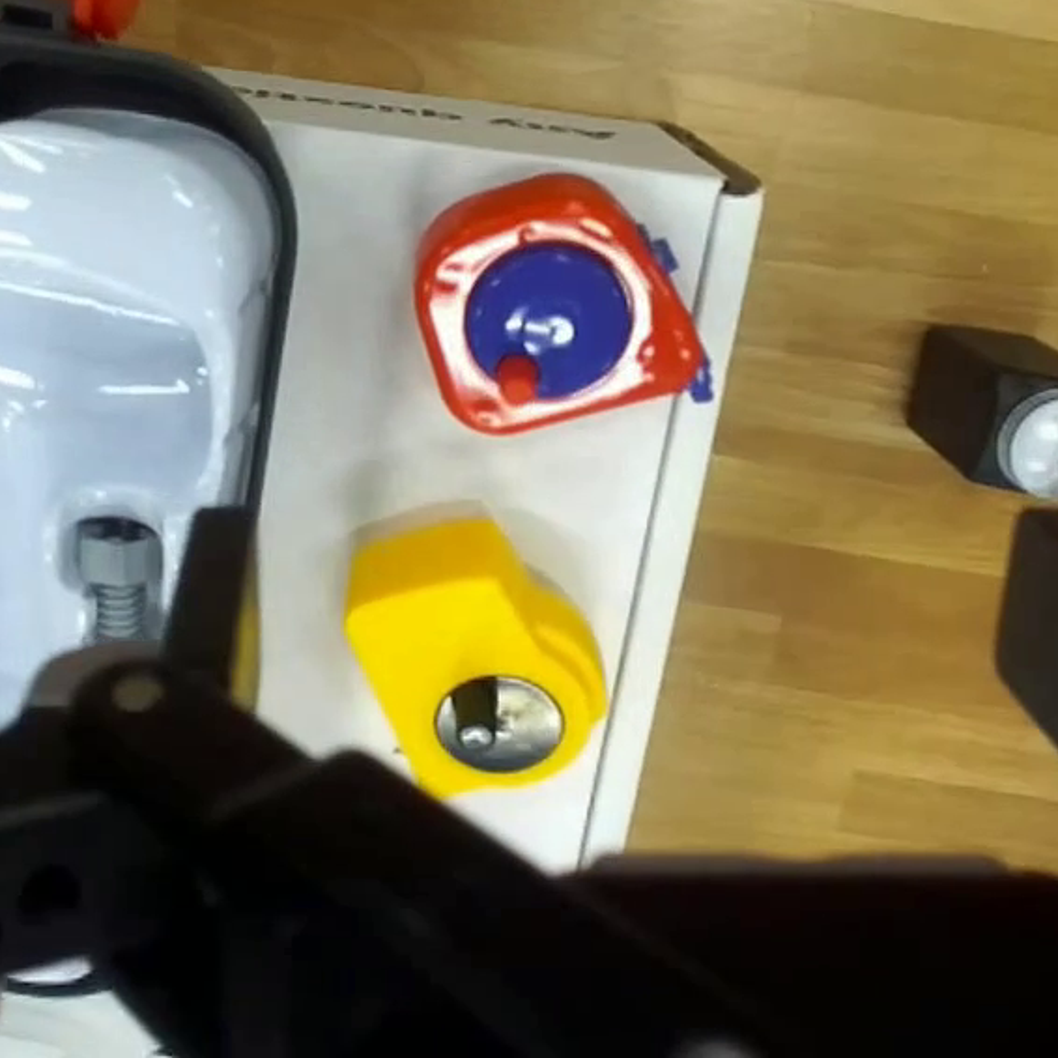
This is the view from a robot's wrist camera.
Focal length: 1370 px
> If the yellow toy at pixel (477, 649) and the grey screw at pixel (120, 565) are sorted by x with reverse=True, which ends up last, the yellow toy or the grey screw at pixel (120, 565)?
the grey screw
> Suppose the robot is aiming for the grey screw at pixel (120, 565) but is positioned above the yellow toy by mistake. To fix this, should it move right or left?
left
